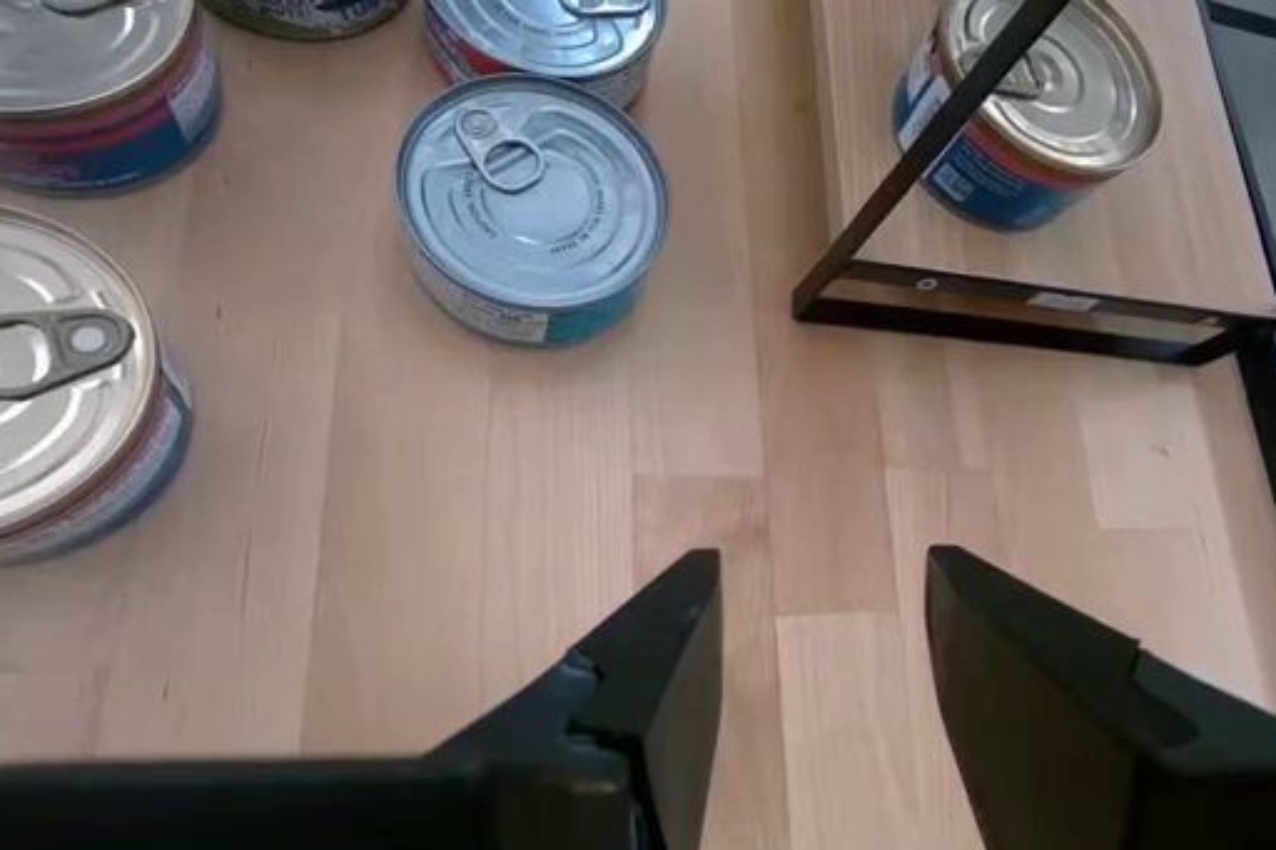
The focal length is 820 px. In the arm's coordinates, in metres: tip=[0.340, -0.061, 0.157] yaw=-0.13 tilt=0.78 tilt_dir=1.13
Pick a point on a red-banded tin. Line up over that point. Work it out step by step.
Red-banded tin: at (56, 410)
Spot straight below the gripper: (630, 690)
Offset right in the picture ≈ -0.148 m
Offset up in the picture ≈ 0.055 m
Picture right, in the arm's axes = (cos(yaw), sin(yaw)) = (cos(-0.13), sin(-0.13)) = (0.992, -0.130)
Picture up, in the arm's axes = (-sin(yaw), cos(yaw)) = (0.130, 0.992)
Move = offset right × picture right + offset up × picture up = -0.148 × (0.992, -0.130) + 0.055 × (0.130, 0.992) = (-0.140, 0.074) m
New position = tip + move = (0.340, -0.061) + (-0.140, 0.074) = (0.200, 0.013) m
Distance to move = √((-0.140)² + 0.074²) = 0.158 m
Lined up before moving (within 0.02 m)? 0.158 ≥ 0.02, so no
